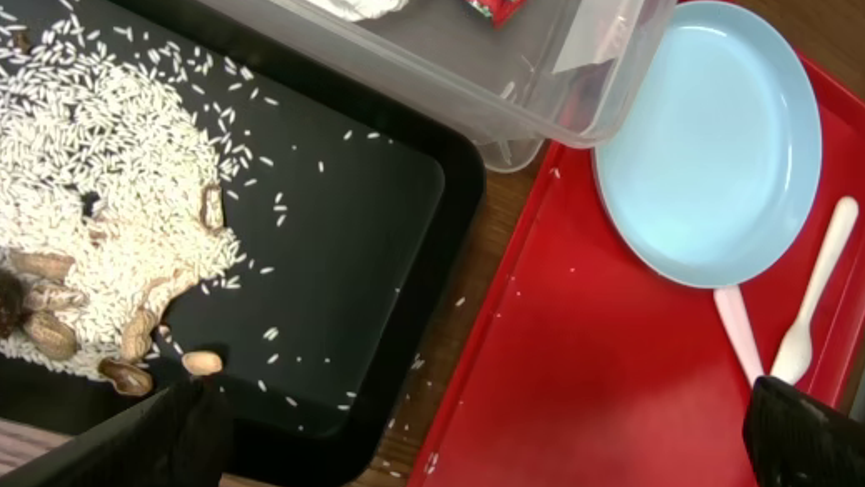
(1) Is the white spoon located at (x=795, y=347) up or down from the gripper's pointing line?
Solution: Down.
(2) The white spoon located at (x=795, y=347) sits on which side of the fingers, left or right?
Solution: Right.
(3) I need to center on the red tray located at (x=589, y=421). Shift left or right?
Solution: Right.
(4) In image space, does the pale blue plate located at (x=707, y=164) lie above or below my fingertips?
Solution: Above.
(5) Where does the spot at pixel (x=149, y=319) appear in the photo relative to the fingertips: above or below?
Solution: Above.
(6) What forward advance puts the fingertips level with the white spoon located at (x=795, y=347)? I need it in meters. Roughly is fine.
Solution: About 0.24 meters.
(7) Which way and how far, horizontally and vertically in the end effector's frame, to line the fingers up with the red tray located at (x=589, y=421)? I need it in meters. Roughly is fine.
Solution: Right: 0.06 meters; down: 0.20 meters.
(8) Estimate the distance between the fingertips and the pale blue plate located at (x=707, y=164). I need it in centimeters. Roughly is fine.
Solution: About 32 centimeters.
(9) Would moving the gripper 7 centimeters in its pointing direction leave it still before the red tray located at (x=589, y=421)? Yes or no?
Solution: Yes.
